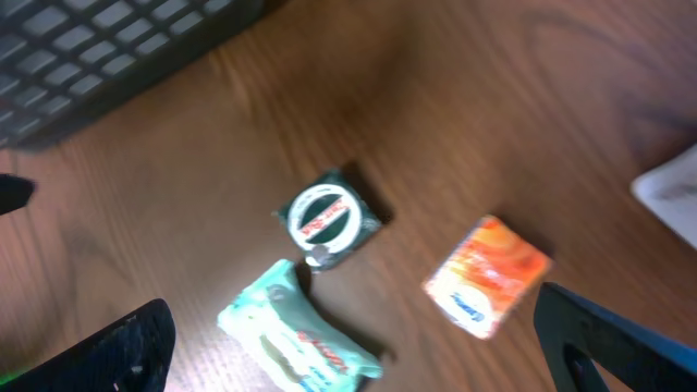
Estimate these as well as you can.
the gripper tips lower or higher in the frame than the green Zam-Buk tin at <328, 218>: Lower.
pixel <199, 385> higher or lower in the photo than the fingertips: Lower.
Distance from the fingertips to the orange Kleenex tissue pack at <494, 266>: 7.2 inches.
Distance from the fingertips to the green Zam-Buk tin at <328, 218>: 7.3 inches.
